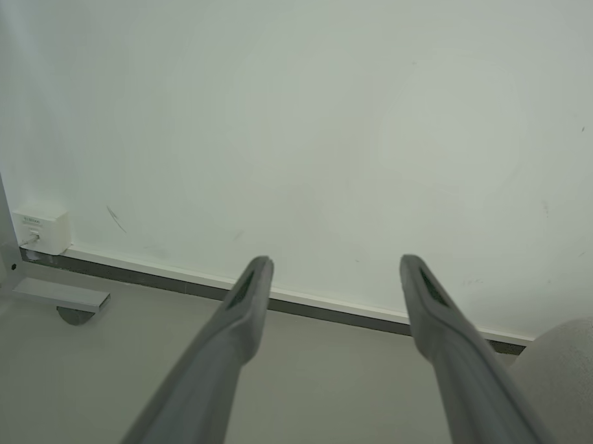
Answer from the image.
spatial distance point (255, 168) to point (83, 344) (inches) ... 18.8
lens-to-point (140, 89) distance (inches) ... 23.4
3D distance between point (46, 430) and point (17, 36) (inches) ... 25.7
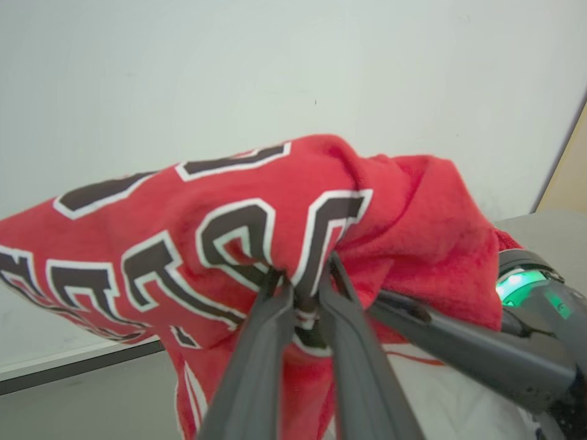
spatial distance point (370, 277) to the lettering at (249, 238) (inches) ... 1.8
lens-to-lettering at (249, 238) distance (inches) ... 3.4
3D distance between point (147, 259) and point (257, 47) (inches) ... 22.6
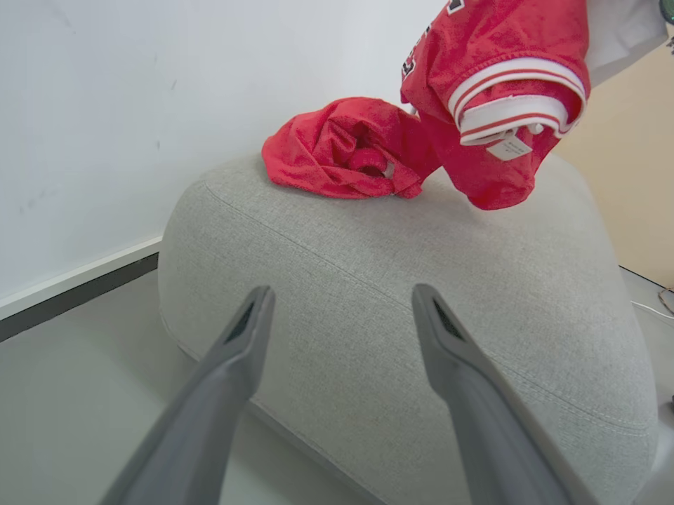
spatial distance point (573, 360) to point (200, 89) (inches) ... 25.4
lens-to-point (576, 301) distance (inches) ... 13.0
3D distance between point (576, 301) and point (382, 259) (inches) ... 7.7
